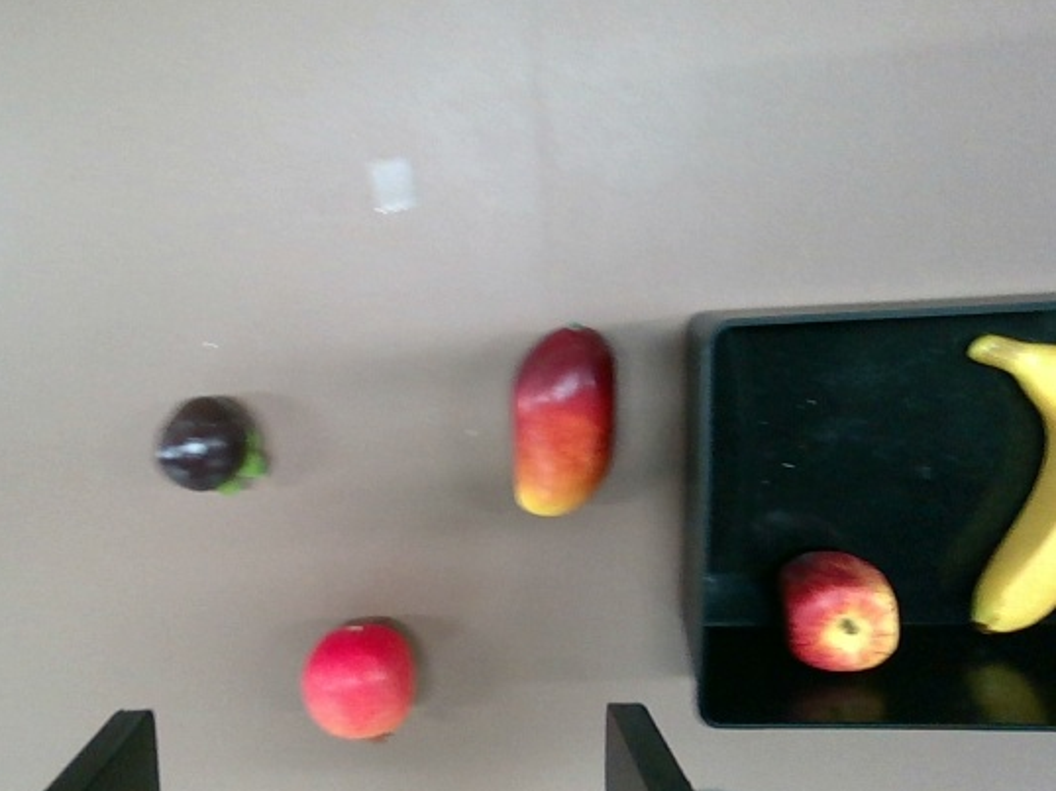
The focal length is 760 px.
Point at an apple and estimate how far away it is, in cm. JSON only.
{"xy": [841, 603], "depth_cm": 45.9}
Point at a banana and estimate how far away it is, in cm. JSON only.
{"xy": [1013, 595], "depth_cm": 47.4}
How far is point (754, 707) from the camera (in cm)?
45.2
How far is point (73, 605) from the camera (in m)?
0.588
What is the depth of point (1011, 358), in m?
0.448
